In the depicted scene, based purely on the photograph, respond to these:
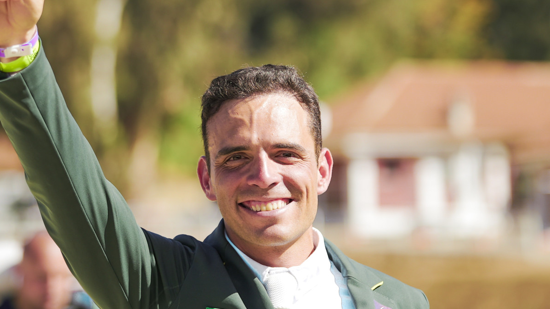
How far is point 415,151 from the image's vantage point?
27.2 m

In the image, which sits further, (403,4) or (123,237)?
(403,4)

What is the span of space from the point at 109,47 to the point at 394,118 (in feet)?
36.4

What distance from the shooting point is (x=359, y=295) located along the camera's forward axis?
195 centimetres

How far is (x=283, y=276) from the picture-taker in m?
1.90

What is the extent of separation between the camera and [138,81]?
66.8 feet

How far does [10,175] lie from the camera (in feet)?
103

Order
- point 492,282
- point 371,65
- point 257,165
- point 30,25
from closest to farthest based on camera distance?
1. point 30,25
2. point 257,165
3. point 492,282
4. point 371,65

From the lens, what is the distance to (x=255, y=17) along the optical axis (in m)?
39.3

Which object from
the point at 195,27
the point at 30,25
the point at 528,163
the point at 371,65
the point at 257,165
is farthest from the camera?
the point at 371,65

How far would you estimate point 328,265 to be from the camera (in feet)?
6.66

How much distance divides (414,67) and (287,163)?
30073 mm

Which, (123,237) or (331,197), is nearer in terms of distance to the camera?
(123,237)

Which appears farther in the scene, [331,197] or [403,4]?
[403,4]

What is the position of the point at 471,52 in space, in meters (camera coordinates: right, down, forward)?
(8.96, -4.70, 41.29)

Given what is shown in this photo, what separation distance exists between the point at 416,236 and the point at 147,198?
7.99 meters

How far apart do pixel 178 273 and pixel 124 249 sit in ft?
0.51

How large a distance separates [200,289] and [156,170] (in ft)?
105

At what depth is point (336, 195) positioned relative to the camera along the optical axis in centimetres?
2827

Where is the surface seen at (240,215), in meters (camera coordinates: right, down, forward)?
(-0.07, 0.13, 1.86)

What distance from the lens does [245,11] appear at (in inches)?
1454

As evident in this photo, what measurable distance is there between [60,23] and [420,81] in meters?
15.0

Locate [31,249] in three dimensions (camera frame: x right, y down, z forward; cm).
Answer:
(-87, 34, 315)
